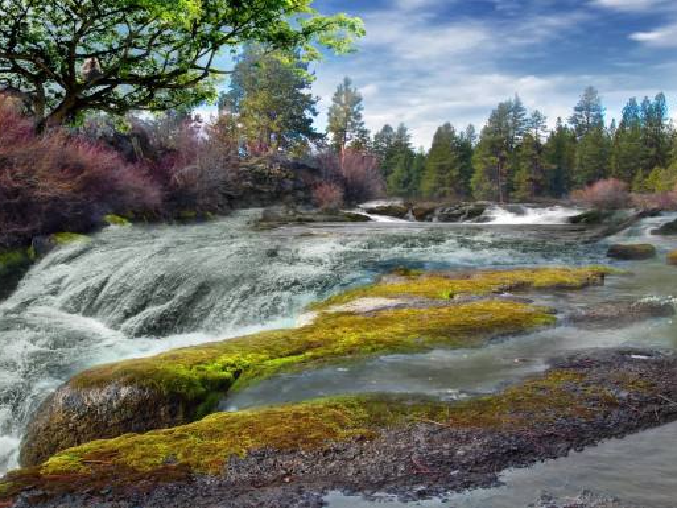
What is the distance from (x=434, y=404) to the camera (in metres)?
4.29

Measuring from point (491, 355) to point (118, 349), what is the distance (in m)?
5.93

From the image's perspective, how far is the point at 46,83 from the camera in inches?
695

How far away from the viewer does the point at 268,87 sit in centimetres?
6859

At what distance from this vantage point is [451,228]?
90.9 ft

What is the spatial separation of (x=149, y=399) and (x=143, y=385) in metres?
0.15

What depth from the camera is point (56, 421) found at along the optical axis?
5.11 m

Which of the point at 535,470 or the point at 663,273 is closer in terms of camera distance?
the point at 535,470

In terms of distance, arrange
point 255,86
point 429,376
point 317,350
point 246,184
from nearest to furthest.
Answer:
point 429,376 → point 317,350 → point 246,184 → point 255,86

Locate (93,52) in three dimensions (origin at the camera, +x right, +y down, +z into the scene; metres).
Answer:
(-6.92, -5.72, 16.48)

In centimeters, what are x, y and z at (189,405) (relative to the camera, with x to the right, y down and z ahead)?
(-130, 133, 504)

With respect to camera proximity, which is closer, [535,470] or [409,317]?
[535,470]

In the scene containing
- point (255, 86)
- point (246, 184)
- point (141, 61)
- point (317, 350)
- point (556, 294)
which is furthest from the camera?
point (255, 86)

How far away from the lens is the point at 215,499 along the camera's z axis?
3.02 m

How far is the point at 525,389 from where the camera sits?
4523 mm

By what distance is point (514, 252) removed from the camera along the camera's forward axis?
1656 cm

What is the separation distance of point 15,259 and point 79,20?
675cm

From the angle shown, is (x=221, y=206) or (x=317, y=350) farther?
(x=221, y=206)

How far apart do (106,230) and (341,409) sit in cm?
1951

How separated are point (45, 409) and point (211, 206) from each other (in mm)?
30245

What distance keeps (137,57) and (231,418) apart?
14.2 meters

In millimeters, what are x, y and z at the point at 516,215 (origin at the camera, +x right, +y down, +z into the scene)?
(12411, -2661, 38675)

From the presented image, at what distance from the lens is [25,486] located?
328 centimetres
